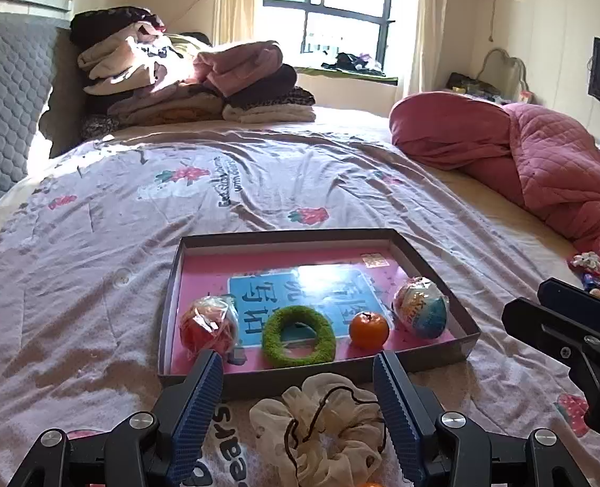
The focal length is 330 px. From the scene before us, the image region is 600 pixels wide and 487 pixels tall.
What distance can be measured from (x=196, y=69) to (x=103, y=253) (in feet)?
3.589

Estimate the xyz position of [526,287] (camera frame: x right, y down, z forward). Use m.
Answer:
(0.332, 0.056, 0.392)

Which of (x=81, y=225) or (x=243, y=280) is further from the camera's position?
(x=81, y=225)

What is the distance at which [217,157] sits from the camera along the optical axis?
75.3 centimetres

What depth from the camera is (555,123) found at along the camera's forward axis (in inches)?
30.20

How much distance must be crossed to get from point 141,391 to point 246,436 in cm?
10.1

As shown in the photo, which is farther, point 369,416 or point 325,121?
point 325,121

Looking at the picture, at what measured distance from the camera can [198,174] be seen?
654 mm

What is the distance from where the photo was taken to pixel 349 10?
2.911 meters

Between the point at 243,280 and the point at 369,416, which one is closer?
the point at 369,416

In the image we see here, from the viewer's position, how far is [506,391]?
250mm

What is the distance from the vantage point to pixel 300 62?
279.0 cm

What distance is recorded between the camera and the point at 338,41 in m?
3.110

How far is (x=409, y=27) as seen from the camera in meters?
2.527

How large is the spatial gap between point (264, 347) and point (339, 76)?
2959 mm

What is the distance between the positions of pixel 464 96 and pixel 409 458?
1056 mm

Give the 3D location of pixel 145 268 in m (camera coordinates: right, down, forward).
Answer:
(-0.195, 0.028, 0.380)

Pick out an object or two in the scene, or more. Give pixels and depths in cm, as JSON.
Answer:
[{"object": "bed", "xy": [41, 290], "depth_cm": 31.6}]
